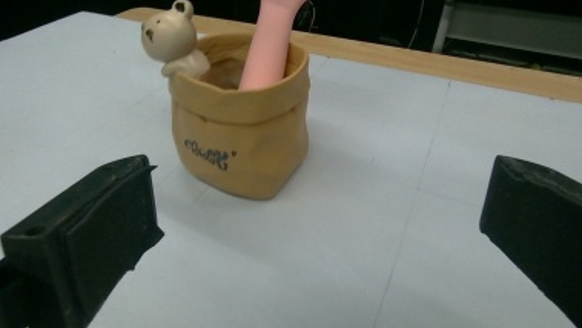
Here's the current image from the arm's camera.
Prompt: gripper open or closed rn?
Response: It's open, with the jaws wide apart.

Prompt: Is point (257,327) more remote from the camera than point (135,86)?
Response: No.

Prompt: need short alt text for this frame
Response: Wrist-camera view of a tan bear-decorated pot holding a pink object on a pale table.

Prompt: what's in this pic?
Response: A tan pot with a small bear figure on its rim and a pink object standing in it sits on a pale tabletop, with two dark gripper jaws in the foreground.

